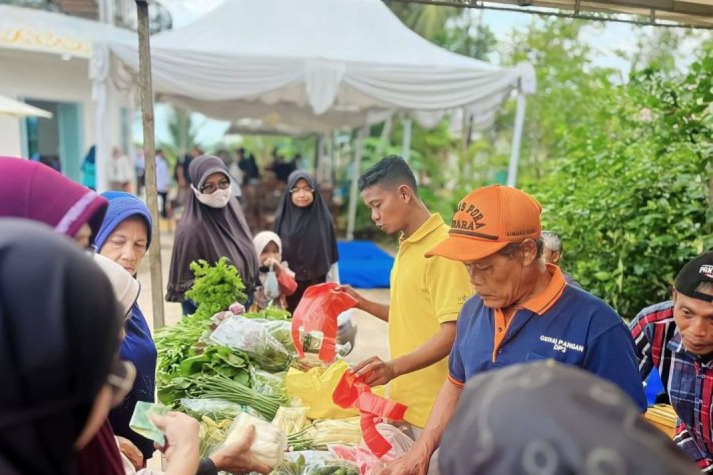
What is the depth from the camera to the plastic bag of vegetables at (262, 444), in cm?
175.6
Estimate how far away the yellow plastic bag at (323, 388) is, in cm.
278.9
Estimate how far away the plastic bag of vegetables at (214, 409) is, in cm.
265.2
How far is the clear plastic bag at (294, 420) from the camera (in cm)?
267.6
